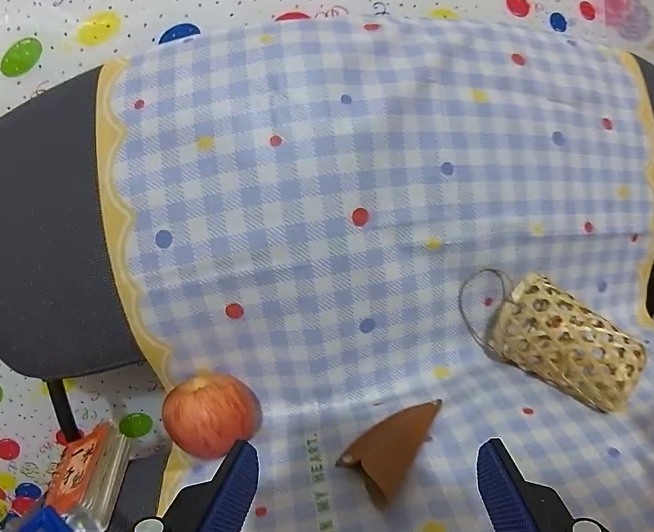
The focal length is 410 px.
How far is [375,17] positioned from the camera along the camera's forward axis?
33.3 cm

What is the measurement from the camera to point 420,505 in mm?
229

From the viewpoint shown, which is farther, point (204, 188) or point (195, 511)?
point (204, 188)

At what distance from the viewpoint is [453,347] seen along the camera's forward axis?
389 mm

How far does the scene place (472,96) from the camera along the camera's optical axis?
333mm

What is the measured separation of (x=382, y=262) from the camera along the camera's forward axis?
34.3 centimetres

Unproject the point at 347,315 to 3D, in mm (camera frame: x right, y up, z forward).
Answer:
(17, -43, 349)

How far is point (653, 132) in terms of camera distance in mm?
355

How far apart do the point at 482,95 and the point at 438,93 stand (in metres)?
0.045

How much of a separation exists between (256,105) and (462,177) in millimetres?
182

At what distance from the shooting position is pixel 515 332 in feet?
1.077

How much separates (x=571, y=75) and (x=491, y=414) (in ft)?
1.180

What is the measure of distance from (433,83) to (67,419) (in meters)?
0.472

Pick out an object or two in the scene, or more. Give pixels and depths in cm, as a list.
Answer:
- blue-and-white checked cloth [362, 172]: 32.0 cm

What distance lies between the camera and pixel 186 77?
0.303m

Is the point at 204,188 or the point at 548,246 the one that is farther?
the point at 548,246

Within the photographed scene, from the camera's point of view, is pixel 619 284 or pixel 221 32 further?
pixel 619 284

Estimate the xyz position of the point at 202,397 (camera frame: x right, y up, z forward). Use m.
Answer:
(-0.104, -0.103, 0.310)
